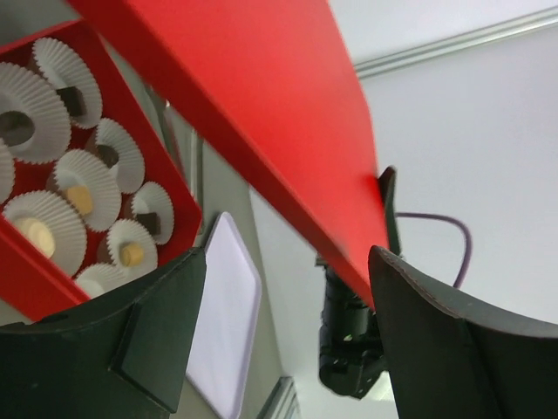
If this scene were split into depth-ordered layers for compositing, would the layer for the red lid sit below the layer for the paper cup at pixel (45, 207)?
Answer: no
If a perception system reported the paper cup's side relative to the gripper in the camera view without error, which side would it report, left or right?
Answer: left
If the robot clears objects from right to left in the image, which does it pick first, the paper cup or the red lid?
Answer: the red lid
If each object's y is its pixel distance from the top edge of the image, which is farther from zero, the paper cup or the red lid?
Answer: the paper cup
